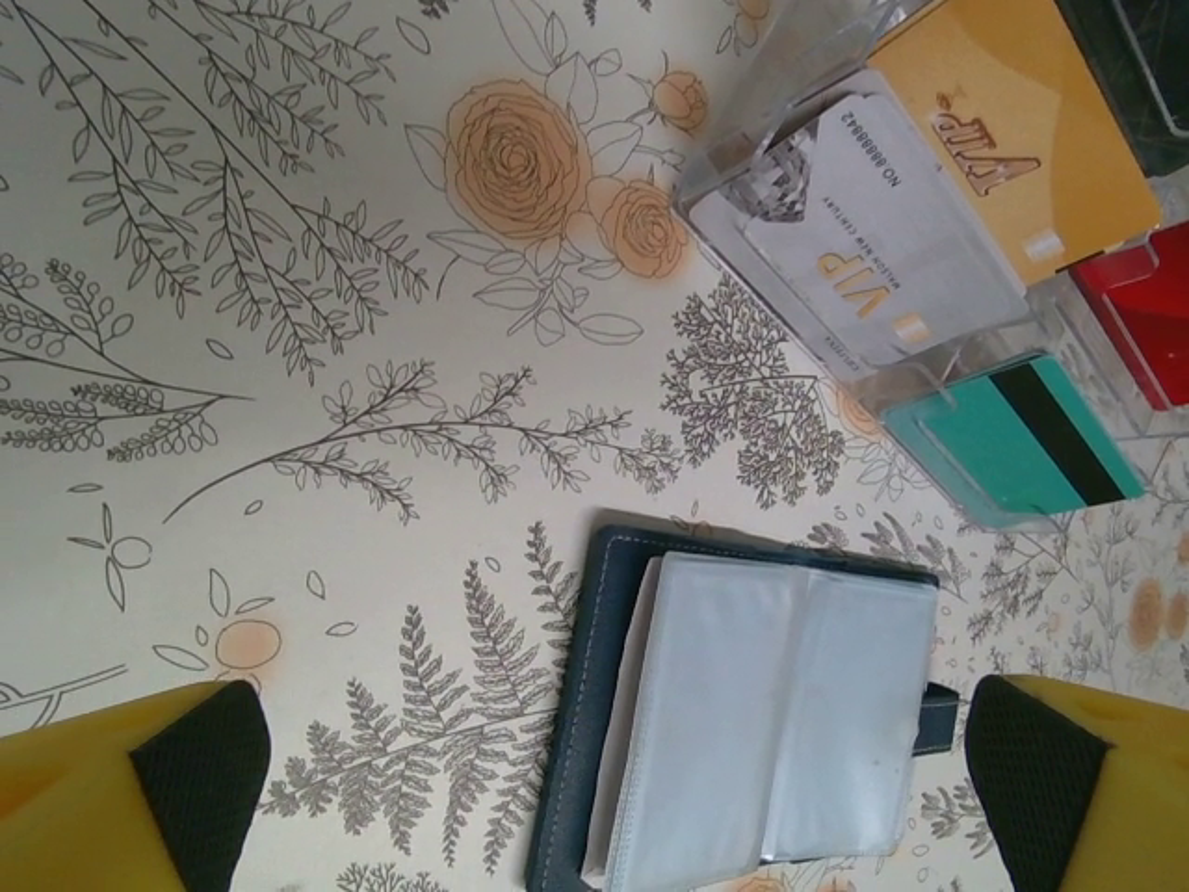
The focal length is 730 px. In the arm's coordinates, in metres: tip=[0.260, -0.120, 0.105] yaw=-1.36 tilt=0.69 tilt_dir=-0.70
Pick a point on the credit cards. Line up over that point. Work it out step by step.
Credit cards: pixel (892, 233)
Spot straight below the gripper: (399, 580)
Error right in the picture ≈ 0.124 m
Error up in the picture ≈ 0.086 m
Picture right, in the arm's axes = (cos(yaw), sin(yaw)) = (cos(-1.36), sin(-1.36)) = (0.209, -0.978)
Picture up, in the arm's axes = (-sin(yaw), cos(yaw)) = (0.978, 0.209)
Move = error right × picture right + error up × picture up = 0.124 × (0.209, -0.978) + 0.086 × (0.978, 0.209) = (0.110, -0.103) m
Target = tip + move = (0.260, -0.120) + (0.110, -0.103) = (0.370, -0.223) m
Length of the move = √(0.110² + (-0.103)²) = 0.151 m
Lined up to begin with (within 0.02 m)? 0.151 ≥ 0.02, so no
